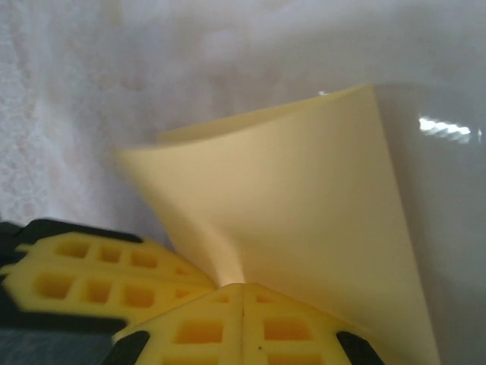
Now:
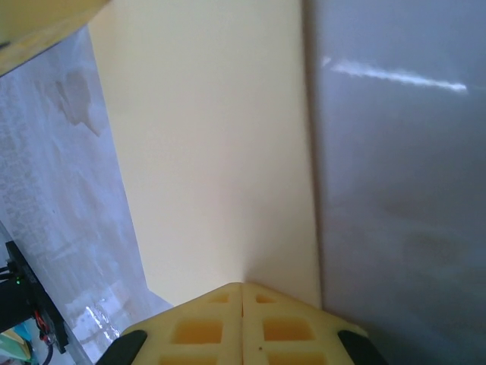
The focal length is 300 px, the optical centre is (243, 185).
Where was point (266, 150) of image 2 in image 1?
out of view
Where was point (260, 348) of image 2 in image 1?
on the gripper
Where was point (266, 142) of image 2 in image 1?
out of view
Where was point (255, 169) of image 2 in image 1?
out of view
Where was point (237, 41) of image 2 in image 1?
out of view
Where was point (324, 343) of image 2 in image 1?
on the gripper
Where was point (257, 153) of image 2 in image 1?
out of view
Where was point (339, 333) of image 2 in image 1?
on the gripper
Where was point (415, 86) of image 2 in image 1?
out of view
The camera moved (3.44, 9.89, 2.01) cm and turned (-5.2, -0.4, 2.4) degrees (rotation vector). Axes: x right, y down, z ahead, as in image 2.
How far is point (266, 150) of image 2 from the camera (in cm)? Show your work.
In image 1: out of view, so can't triangulate
Depth by eye ≈ 7.1 cm
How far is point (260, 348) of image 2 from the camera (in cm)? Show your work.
In image 1: it moves with the camera, so can't triangulate
Depth by eye ≈ 5.8 cm
